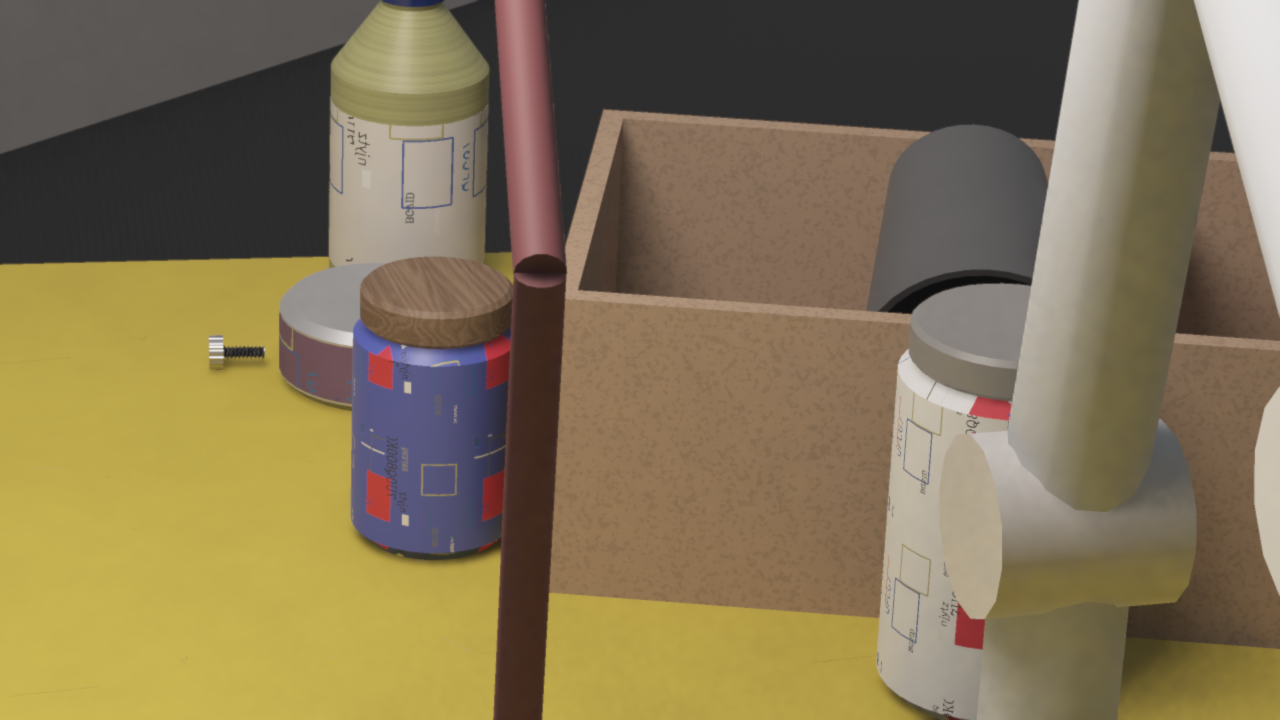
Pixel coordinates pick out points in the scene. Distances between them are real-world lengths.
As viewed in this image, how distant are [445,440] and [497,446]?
0.024m

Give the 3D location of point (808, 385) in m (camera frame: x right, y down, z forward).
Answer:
(0.061, 0.009, 1.466)

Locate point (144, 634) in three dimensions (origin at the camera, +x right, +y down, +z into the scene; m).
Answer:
(-0.181, 0.100, 1.465)

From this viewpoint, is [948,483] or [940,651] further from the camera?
[940,651]

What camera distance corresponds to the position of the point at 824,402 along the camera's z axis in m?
1.468

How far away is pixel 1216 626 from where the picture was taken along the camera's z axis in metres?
1.490

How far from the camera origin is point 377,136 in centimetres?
171.0

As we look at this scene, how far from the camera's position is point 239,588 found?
59.12 inches

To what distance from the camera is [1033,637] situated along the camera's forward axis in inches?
49.49

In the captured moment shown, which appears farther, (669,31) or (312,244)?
(669,31)

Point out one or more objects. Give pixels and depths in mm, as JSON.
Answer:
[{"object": "jar", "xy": [430, 407], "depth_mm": 1497}]

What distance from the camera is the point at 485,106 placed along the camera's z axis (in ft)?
5.677

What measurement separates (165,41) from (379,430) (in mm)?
3151

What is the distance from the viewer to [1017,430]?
1235 millimetres

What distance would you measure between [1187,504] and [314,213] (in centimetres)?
314.1

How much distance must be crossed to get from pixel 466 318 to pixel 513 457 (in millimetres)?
579

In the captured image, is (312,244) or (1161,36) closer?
(1161,36)

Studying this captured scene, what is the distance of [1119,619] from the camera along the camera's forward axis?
1.263 meters
